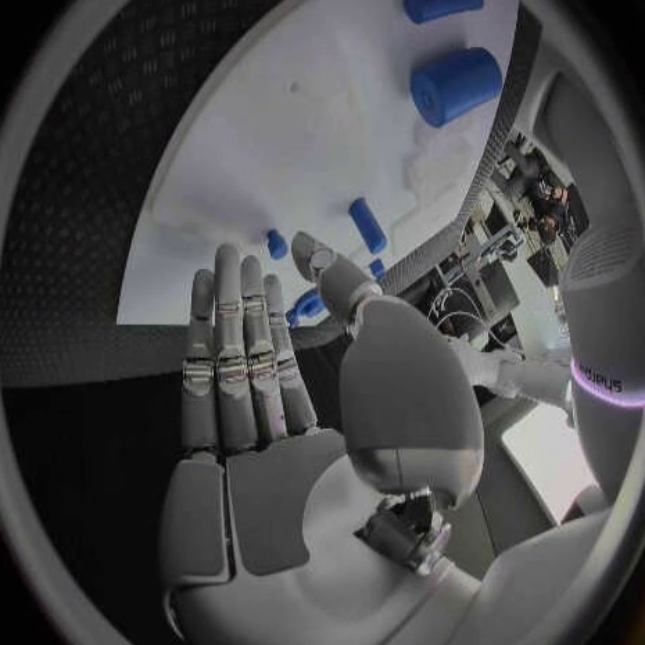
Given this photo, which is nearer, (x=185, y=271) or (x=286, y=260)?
(x=185, y=271)

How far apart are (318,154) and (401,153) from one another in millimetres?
80

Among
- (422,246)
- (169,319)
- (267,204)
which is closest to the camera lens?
(267,204)

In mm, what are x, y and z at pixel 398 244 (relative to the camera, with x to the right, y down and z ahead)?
(129, -105, 288)

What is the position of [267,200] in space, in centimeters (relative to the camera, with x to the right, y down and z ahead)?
(-3.6, -6.4, 10.9)

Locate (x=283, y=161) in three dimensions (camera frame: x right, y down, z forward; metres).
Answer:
(-0.023, -0.076, 0.092)

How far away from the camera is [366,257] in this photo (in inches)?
10.46

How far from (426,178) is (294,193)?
15.4cm

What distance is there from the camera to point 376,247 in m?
0.134

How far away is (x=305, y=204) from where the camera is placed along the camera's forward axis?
0.131m

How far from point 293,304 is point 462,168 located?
0.290 meters

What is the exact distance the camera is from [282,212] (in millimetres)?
126

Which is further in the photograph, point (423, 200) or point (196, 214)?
point (423, 200)

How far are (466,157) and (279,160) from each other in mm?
232

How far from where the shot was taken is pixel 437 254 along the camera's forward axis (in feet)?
1.699

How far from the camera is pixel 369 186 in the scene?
0.146 metres

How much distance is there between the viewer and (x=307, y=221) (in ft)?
0.484

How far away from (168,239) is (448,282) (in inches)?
55.52

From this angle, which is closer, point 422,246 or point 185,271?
point 185,271

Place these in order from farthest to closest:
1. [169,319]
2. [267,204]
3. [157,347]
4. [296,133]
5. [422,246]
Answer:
[422,246] > [157,347] > [169,319] > [267,204] > [296,133]

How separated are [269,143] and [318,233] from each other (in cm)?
9.6

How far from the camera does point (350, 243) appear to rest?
215 mm

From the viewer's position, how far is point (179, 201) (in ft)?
0.242
